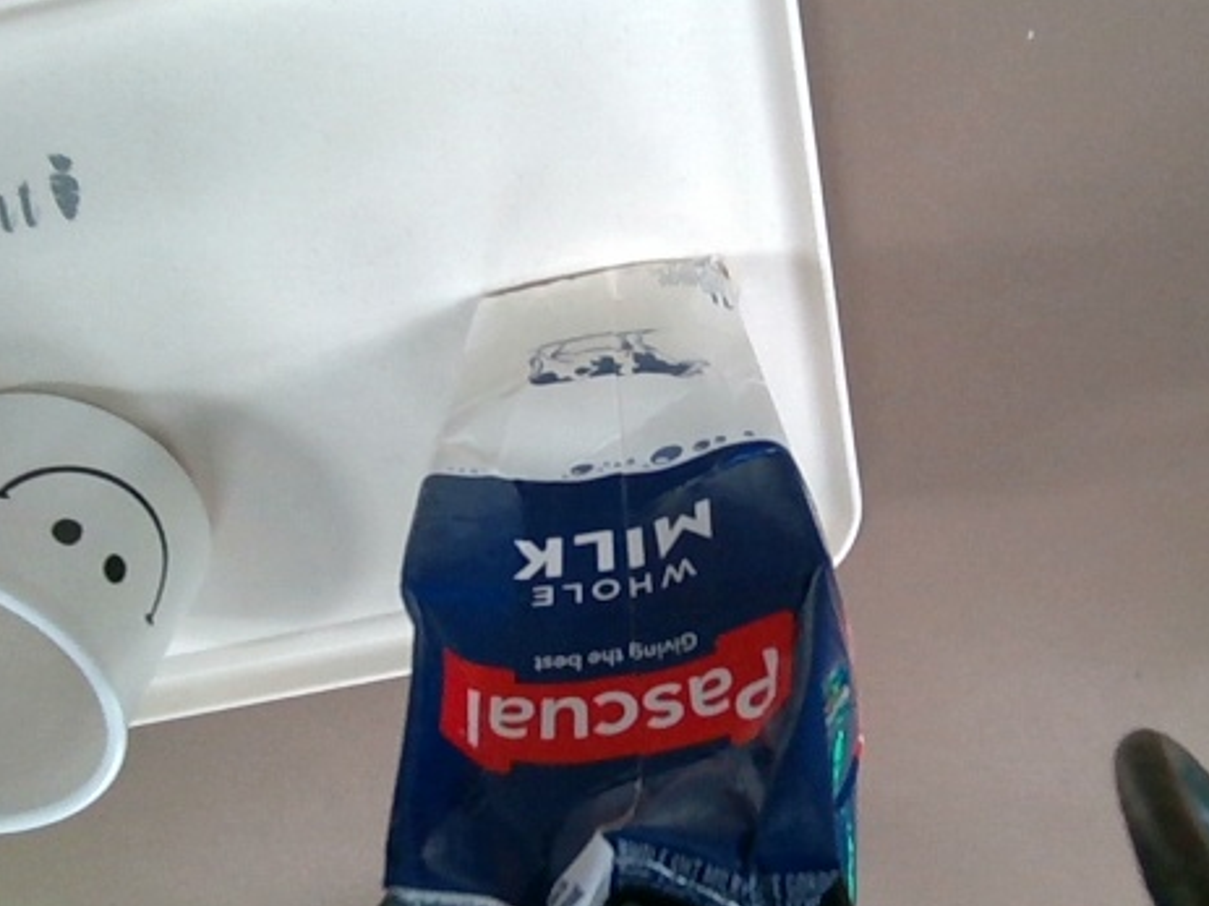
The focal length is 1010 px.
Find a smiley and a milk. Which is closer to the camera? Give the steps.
Smiley: at (77, 533), depth ≈ 25.3 cm
Milk: at (617, 646), depth ≈ 14.2 cm
Depths: 14.2 < 25.3
Answer: milk
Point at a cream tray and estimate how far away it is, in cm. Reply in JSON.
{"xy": [374, 126], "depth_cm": 25.8}
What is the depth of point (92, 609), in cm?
24.5
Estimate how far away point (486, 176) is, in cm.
26.7
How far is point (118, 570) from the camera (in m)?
0.259
